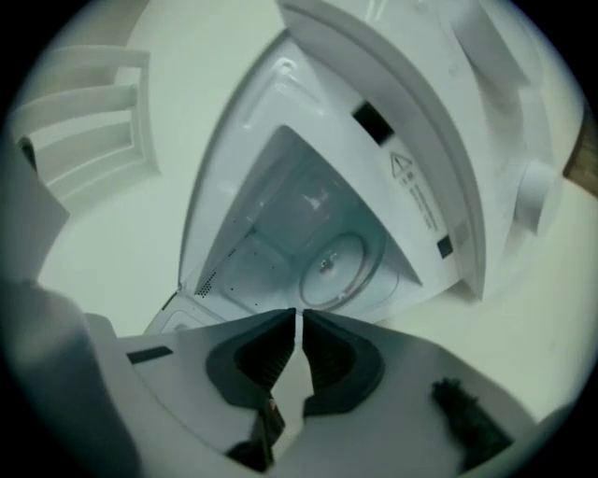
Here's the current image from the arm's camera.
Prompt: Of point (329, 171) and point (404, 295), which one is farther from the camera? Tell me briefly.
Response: I think point (329, 171).

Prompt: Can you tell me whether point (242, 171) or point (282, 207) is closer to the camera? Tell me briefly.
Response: Point (242, 171), I think.

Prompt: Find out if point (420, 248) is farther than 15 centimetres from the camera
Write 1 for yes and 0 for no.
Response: 0

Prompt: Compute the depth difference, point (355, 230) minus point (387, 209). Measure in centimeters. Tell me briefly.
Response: 20.9 centimetres.

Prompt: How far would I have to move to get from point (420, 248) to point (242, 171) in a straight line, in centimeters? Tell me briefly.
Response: Somewhere around 13.9 centimetres.

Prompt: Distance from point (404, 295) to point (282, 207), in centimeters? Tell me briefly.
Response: 31.8 centimetres or so.

